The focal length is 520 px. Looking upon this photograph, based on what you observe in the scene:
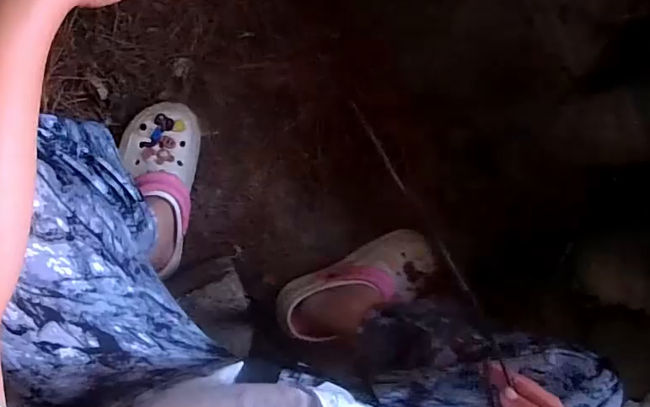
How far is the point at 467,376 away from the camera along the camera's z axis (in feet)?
1.74

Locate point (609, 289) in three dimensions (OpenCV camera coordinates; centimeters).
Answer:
(52.0, 16.2, 82.4)

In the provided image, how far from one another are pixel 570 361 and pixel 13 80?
572mm

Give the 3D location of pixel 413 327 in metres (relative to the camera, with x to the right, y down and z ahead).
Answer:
(0.114, 0.154, 0.632)

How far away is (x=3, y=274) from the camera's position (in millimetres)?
243

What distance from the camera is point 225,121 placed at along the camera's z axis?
2.524ft

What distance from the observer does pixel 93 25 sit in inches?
27.25

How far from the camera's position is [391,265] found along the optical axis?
2.481ft

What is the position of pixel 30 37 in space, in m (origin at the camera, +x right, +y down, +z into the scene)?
(-0.152, -0.086, 0.229)

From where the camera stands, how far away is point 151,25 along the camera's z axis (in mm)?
703

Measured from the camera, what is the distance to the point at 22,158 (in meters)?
0.25

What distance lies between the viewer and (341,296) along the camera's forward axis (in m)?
0.73

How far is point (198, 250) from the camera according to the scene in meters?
0.78
